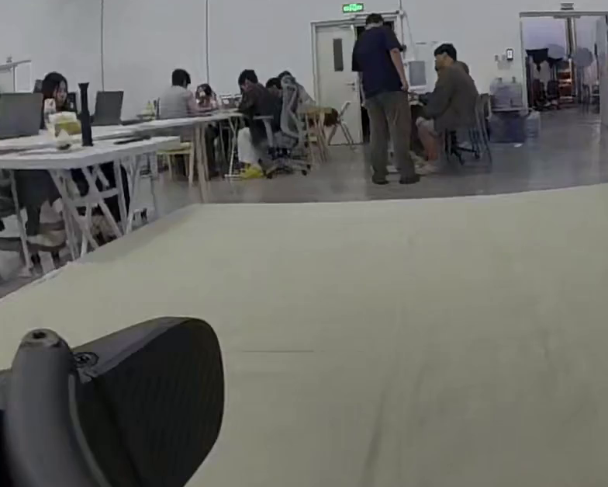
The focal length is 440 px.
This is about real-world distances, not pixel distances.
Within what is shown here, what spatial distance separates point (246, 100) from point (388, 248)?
4.057 metres

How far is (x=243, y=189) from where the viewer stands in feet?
14.768

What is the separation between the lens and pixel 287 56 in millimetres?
6965

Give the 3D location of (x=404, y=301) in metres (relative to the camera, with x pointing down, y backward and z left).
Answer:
(0.104, -0.767, -0.168)

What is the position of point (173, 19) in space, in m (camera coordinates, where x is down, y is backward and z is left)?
(-3.714, -7.263, 2.601)

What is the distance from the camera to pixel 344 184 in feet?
14.248

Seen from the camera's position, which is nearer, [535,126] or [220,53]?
[535,126]

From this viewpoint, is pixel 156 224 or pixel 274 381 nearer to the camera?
pixel 274 381

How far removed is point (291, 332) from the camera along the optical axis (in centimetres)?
72.7

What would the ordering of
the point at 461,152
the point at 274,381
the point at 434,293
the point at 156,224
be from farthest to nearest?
1. the point at 461,152
2. the point at 156,224
3. the point at 434,293
4. the point at 274,381

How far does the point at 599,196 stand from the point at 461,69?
3.213 m

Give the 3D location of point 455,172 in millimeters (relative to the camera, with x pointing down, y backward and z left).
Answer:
(-724, -4394, -1571)

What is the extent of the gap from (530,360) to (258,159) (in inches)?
183.77

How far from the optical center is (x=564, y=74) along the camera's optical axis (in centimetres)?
645.4

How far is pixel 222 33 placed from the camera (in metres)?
7.111

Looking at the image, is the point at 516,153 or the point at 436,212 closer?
the point at 436,212

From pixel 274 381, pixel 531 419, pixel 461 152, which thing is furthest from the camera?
pixel 461 152

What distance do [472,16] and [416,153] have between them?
11.247ft

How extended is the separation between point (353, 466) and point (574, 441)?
0.222 meters

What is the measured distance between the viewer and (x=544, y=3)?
558.0cm

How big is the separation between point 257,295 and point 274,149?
4.236m

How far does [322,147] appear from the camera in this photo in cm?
595.7

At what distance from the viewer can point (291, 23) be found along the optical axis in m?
6.767
